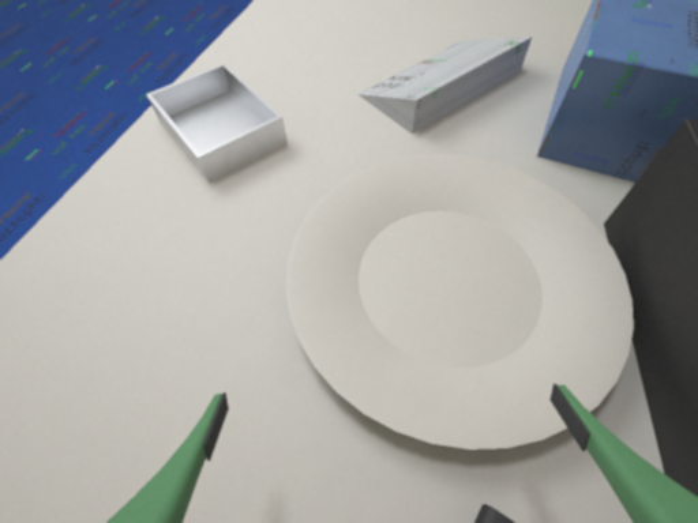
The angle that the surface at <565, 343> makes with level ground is 18°.
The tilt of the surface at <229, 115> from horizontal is 0°.
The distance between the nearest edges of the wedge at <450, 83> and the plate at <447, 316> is 1.5 inches.
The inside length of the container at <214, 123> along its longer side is 3.1 inches.
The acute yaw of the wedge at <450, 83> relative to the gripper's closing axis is 37°.
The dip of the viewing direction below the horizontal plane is 56°.
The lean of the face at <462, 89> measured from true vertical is 0°.
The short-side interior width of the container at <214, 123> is 2.3 inches.
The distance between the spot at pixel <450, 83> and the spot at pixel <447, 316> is 6.7 inches.
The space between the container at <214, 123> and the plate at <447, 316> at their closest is 2.6 inches.
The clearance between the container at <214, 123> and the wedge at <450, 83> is 2.9 inches.
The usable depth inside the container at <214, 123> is 0.8 inches.
